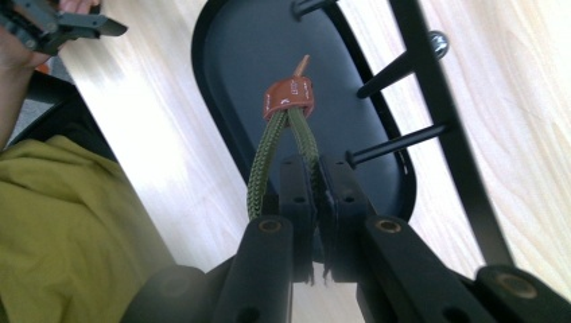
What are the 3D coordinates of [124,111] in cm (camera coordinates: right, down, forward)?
(-17.7, -5.5, 32.1)

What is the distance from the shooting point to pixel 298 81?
14.6 centimetres

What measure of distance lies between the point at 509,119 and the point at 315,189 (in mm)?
285

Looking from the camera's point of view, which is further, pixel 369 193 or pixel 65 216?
pixel 65 216

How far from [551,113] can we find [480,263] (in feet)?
0.542

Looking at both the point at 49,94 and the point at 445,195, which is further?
the point at 49,94

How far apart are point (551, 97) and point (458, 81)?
0.088 meters

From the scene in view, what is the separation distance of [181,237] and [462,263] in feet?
1.019

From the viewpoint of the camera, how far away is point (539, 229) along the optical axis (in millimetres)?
299

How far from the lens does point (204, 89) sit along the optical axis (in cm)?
29.3

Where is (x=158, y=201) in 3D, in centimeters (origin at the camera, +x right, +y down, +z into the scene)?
(-14.4, 4.6, 33.1)

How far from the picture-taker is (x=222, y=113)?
0.310 meters

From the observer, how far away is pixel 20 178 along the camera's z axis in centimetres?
38.0

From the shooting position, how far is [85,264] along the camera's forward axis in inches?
14.07

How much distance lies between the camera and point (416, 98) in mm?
293

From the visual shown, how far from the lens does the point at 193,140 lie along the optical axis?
12.58 inches

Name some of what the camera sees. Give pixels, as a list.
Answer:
- pegs [393,144]
